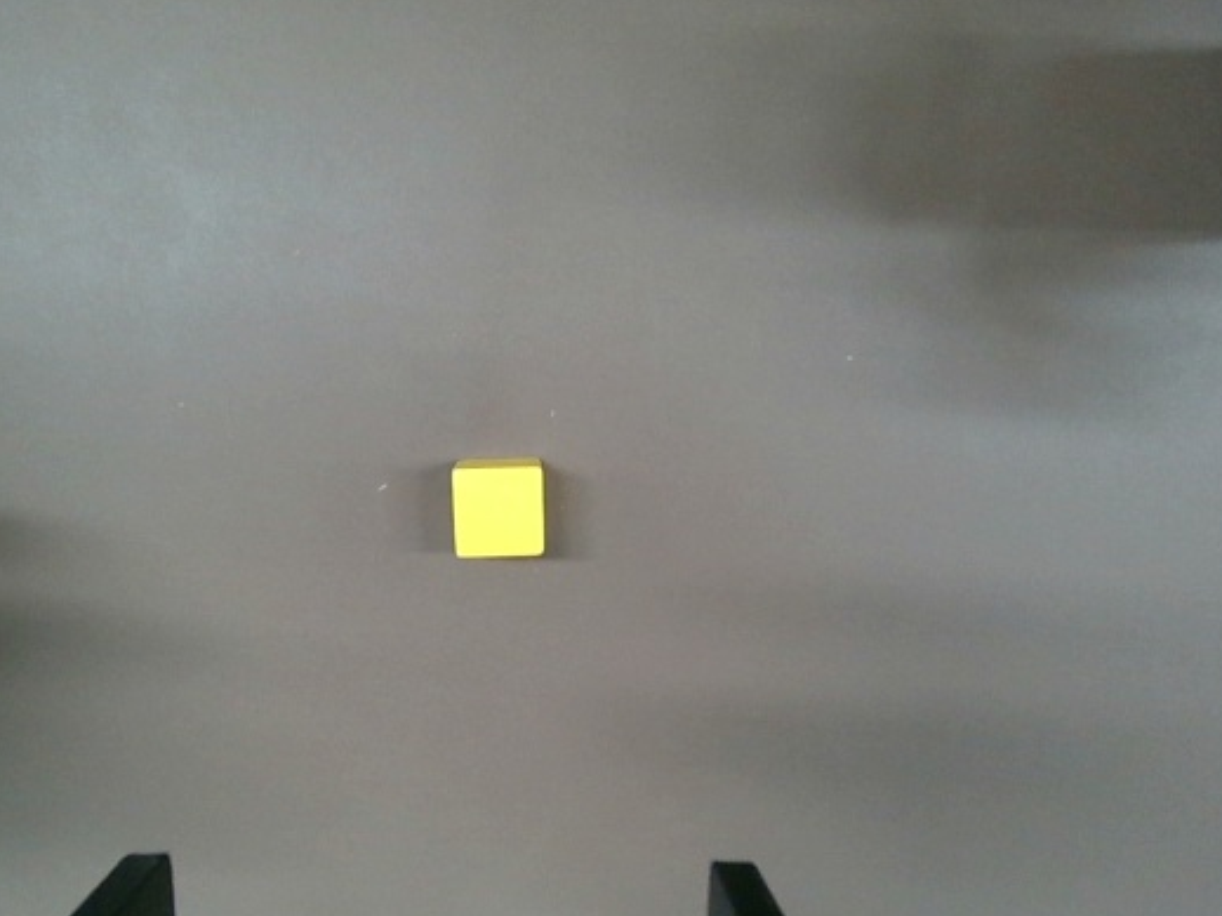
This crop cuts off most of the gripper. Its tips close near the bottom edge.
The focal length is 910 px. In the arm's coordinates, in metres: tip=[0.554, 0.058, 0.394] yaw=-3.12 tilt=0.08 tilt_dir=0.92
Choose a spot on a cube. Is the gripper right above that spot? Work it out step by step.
Cube: at (500, 509)
Where the gripper would land: (516, 546)
Gap right in the picture ~ -0.009 m
Gap up in the picture ~ 0.020 m
Picture right, in the arm's axes = (cos(yaw), sin(yaw)) = (cos(-3.12), sin(-3.12)) = (-1.000, -0.022)
Picture up, in the arm's axes = (-sin(yaw), cos(yaw)) = (0.022, -1.000)
Move = gap right * picture right + gap up * picture up = -0.009 * (-1.000, -0.022) + 0.020 * (0.022, -1.000) = (0.009, -0.020) m
Target = tip + move = (0.554, 0.058) + (0.009, -0.020) = (0.563, 0.038) m
Distance to move = sqrt(0.009**2 + (-0.020)**2) = 0.022 m
Lined up (within 0.02 m)? 0.022 >= 0.02, so no
